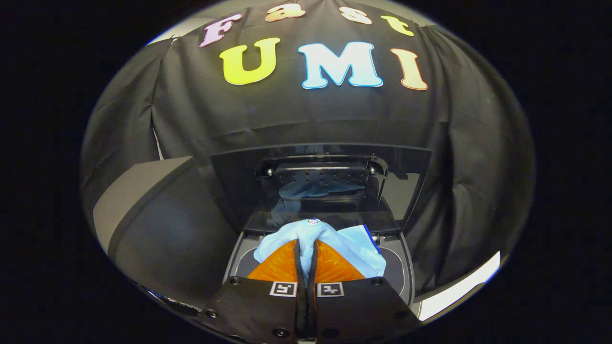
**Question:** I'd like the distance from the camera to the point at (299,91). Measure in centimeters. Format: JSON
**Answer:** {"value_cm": 61}

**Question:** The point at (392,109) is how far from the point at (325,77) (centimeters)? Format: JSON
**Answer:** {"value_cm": 36}

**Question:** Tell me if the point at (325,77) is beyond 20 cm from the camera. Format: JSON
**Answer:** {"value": true}

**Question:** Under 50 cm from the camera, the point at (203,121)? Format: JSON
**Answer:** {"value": false}

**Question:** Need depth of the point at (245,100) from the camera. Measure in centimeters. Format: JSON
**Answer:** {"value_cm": 62}

